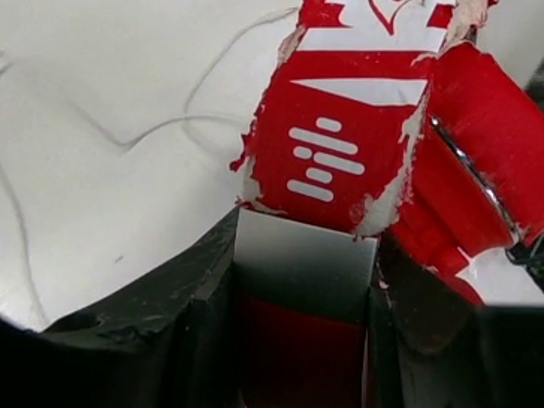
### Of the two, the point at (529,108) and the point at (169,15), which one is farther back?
The point at (169,15)

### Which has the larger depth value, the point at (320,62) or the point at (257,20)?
The point at (257,20)

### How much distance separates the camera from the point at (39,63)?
Roughly 0.413 metres

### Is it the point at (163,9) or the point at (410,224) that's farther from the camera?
The point at (163,9)

